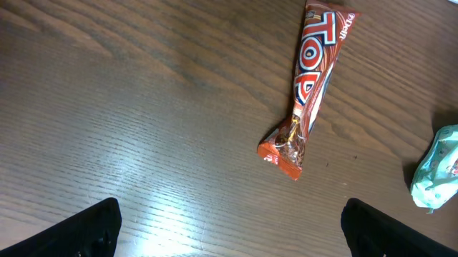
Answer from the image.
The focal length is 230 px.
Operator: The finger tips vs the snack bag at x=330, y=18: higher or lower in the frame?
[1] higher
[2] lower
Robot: 2
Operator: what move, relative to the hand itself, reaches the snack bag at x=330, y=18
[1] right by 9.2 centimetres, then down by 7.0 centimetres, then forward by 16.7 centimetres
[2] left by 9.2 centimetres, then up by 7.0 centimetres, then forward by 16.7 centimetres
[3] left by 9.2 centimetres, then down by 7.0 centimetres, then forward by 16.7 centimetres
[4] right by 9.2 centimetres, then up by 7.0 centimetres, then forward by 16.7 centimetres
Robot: 4
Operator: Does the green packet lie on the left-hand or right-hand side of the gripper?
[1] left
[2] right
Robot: 2
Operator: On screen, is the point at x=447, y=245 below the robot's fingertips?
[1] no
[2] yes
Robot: 2
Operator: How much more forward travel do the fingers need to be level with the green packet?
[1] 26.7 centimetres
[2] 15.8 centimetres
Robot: 2
